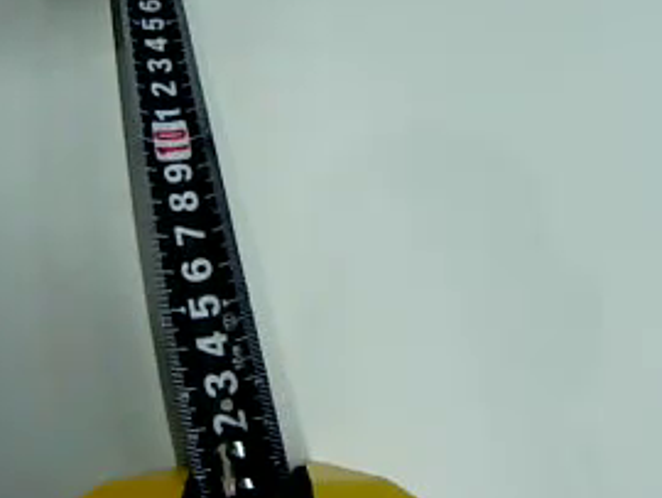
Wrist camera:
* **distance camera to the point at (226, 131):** 6.3in
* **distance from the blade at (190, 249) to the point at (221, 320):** 0.8in
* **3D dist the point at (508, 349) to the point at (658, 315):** 2.8in
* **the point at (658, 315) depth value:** 6.6in
